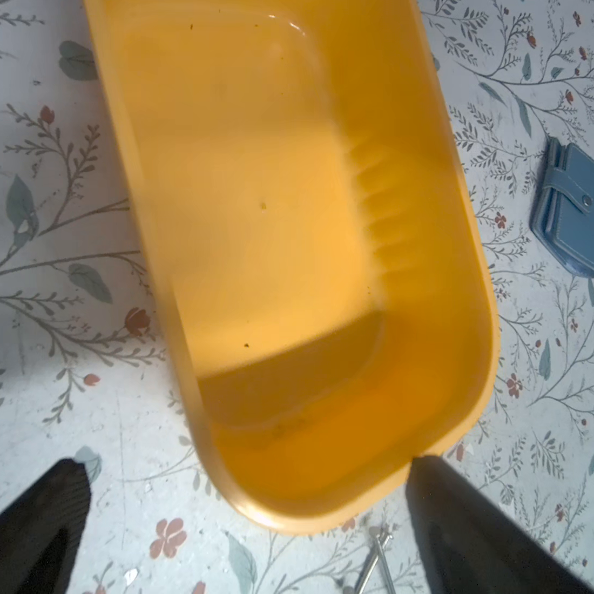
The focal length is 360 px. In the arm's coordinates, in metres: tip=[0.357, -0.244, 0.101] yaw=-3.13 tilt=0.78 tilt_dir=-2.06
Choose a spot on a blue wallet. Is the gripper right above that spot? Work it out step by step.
Blue wallet: pixel (574, 198)
Spot straight below the gripper: (215, 453)
Offset right in the image: about 0.357 m
Offset up in the image: about 0.152 m
Image right, in the arm's axes = (cos(yaw), sin(yaw)) = (cos(-3.13), sin(-3.13)) = (-1.000, -0.012)
Image up, in the arm's axes = (-sin(yaw), cos(yaw)) = (0.012, -1.000)
Move = offset right * image right + offset up * image up = 0.357 * (-1.000, -0.012) + 0.152 * (0.012, -1.000) = (-0.355, -0.156) m
Goal = tip + move = (0.357, -0.244) + (-0.355, -0.156) = (0.002, -0.400) m
Length of the move = sqrt((-0.355)^2 + (-0.156)^2) = 0.388 m
Lined up (within 0.02 m)? 0.388 >= 0.02, so no
